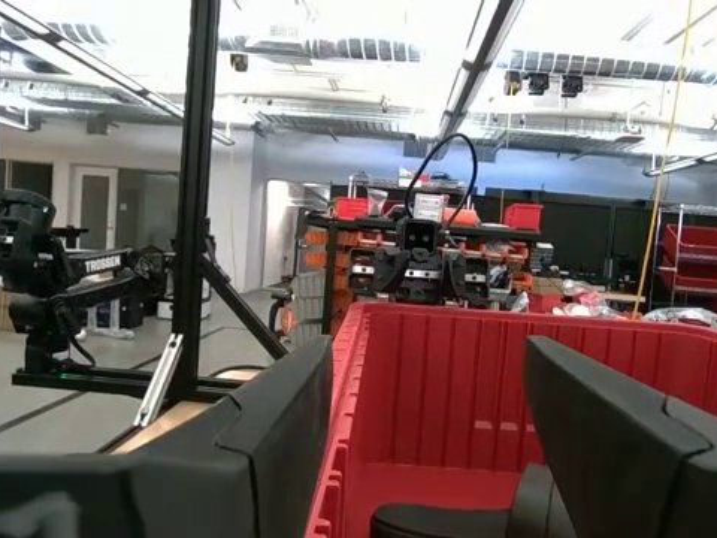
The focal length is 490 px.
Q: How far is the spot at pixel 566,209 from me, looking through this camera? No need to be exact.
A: approximately 439 cm
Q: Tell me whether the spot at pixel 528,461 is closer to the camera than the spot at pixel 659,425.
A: no
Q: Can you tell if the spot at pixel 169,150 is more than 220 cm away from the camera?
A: yes
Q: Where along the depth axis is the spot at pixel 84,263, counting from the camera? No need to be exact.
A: approximately 82 cm
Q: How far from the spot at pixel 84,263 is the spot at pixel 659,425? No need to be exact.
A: approximately 91 cm
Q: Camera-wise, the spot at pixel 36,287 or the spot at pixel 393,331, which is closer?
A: the spot at pixel 393,331
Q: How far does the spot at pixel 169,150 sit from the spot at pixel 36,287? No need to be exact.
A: approximately 489 cm
